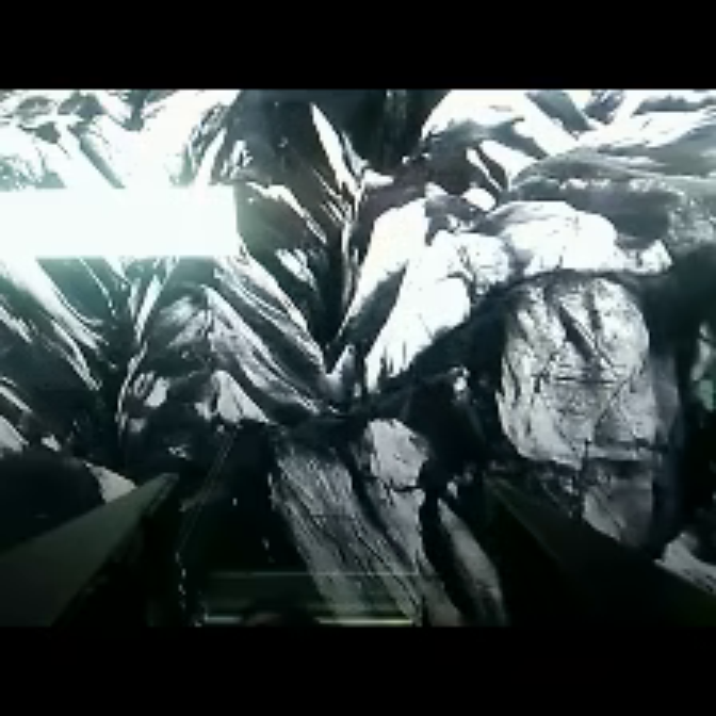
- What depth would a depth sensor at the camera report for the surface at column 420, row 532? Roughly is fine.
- 13 inches, roughly.
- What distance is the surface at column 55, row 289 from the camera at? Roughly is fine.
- That's 12 inches.
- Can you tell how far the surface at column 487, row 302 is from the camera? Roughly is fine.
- Maybe 11 inches.
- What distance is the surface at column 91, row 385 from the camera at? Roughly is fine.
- Its depth is about 13 inches.
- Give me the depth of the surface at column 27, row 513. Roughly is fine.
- Roughly 14 inches from the viewpoint.
